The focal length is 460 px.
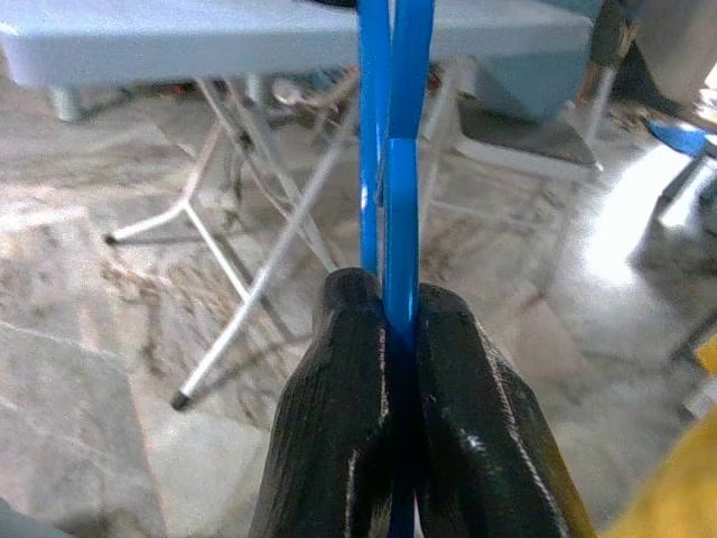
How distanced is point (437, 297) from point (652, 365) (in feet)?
4.493

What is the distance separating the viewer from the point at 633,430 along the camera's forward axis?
1020mm

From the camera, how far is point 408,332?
0.243ft

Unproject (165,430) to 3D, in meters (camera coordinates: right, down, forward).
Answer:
(-0.359, 0.297, 0.830)

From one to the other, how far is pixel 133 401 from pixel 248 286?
0.378m

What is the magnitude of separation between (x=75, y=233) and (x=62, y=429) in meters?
0.532

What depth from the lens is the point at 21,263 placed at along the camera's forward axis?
3.380ft

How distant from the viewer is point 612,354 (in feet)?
3.905

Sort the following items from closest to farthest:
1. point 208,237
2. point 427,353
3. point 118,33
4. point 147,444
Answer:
point 427,353 < point 118,33 < point 147,444 < point 208,237

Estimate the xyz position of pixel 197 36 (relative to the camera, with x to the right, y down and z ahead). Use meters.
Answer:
(-0.135, -0.192, 0.374)

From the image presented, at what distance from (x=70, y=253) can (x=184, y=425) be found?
0.545m

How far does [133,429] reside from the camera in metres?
0.822

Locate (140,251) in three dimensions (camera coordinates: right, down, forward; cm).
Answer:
(-55.1, -4.3, 113.4)

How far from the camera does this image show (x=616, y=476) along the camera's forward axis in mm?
926

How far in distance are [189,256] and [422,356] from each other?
1181 mm

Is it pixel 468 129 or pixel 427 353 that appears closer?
pixel 427 353

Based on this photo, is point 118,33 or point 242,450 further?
point 242,450

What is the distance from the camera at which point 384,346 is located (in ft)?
0.224

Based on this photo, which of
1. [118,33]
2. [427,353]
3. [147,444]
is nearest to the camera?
[427,353]

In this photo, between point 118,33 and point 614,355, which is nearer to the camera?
point 118,33

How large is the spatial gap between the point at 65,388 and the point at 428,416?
99.1cm

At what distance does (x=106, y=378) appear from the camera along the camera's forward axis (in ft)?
2.888

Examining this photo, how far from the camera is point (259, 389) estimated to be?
92.4cm
